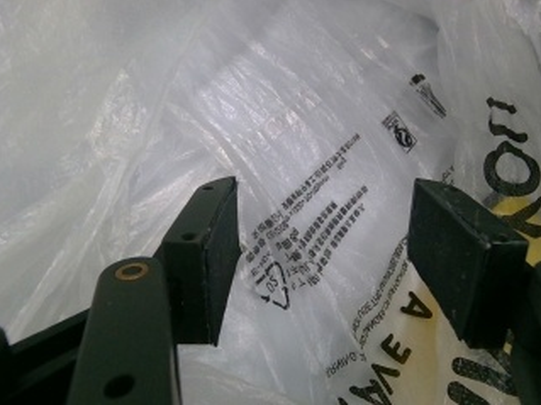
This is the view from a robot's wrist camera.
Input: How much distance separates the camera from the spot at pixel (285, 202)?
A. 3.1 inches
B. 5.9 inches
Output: B
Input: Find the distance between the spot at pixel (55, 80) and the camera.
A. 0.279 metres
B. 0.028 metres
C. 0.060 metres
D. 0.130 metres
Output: D
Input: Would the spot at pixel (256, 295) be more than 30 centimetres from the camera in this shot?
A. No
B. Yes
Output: A
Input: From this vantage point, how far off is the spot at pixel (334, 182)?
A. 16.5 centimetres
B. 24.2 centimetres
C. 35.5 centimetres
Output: A
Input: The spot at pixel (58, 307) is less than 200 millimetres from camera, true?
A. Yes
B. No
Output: A
